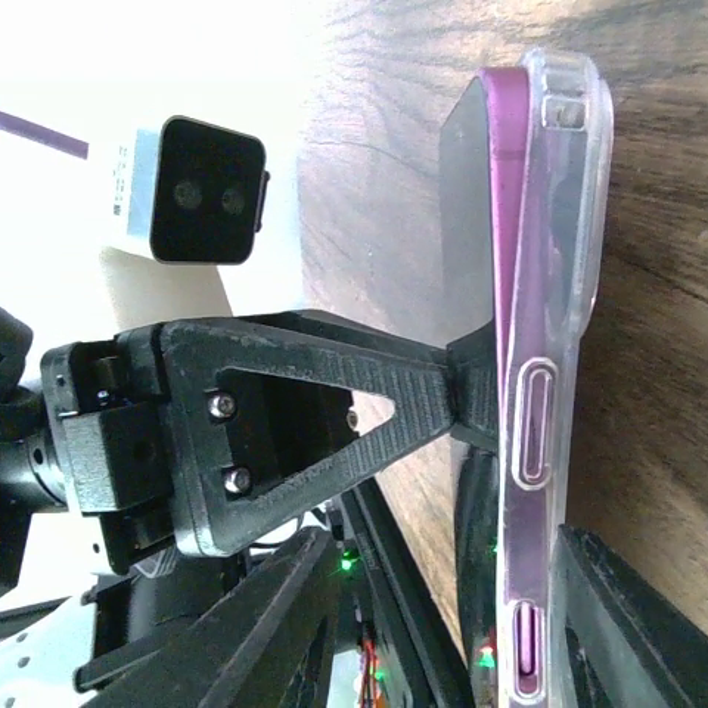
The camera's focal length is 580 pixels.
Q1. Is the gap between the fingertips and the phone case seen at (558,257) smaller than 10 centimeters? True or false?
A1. True.

